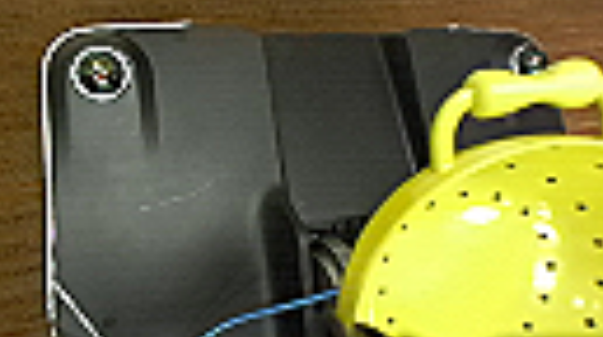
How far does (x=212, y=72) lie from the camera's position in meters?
0.444

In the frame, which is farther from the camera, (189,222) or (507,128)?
(507,128)

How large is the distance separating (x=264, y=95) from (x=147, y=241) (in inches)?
7.58

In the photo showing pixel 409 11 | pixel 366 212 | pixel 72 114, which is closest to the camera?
pixel 72 114

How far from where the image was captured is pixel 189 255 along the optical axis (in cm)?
40.1

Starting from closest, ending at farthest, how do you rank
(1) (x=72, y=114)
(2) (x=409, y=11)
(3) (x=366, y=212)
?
(1) (x=72, y=114), (3) (x=366, y=212), (2) (x=409, y=11)

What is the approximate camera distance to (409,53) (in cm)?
54.2

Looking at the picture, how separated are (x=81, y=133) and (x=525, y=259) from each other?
0.374 meters

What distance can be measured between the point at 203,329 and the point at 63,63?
28.6 cm

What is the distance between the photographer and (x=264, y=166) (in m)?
0.442

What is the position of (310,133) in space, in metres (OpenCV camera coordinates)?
(0.010, -0.042, 0.508)

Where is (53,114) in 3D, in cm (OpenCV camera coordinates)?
(-23.4, -5.1, 38.2)

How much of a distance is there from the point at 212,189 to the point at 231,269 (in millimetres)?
80

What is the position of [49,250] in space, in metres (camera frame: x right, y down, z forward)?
(-0.227, 0.074, 0.367)

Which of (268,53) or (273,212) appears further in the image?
(268,53)

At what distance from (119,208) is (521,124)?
50.7 centimetres

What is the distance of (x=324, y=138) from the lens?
0.512 meters

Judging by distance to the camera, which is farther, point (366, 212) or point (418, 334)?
point (366, 212)

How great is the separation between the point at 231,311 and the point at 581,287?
0.310 meters

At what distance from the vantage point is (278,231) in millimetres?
418

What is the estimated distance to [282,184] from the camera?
1.460 feet

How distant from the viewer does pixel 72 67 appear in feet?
1.264

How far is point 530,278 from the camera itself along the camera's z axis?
159mm
